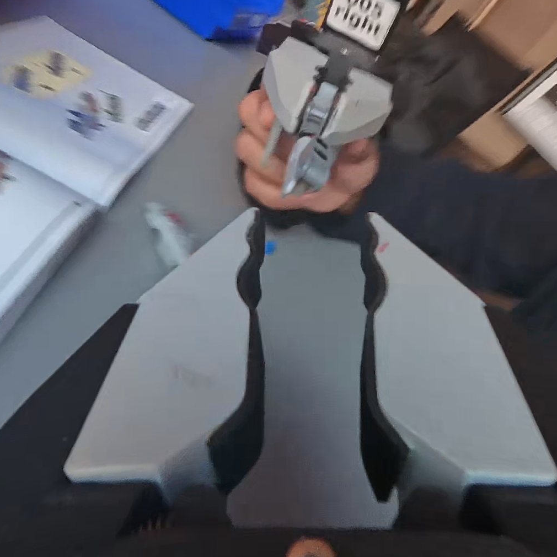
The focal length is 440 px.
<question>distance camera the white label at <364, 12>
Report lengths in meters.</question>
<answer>0.268 meters</answer>
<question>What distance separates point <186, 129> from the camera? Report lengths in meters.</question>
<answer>0.368 meters</answer>
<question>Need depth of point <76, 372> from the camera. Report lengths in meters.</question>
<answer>0.083 meters</answer>
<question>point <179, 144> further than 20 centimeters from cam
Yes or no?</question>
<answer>yes</answer>
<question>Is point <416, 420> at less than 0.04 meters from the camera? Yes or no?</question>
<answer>no</answer>
